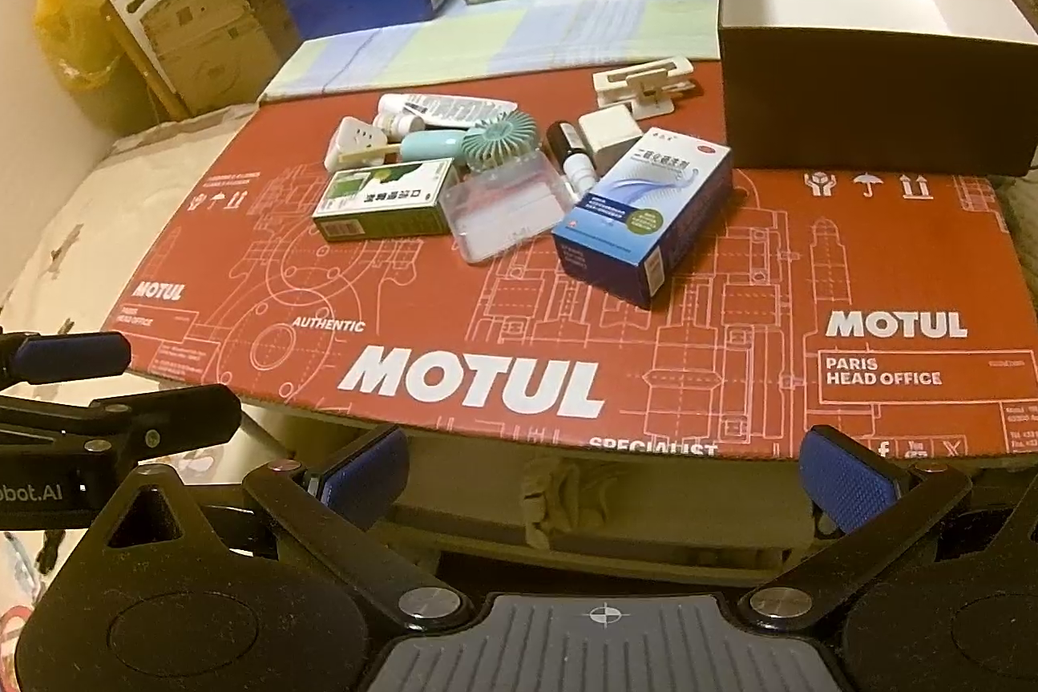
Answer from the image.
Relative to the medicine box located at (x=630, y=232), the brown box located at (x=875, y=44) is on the right in the image.
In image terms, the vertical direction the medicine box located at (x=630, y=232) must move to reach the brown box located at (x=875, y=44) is up.
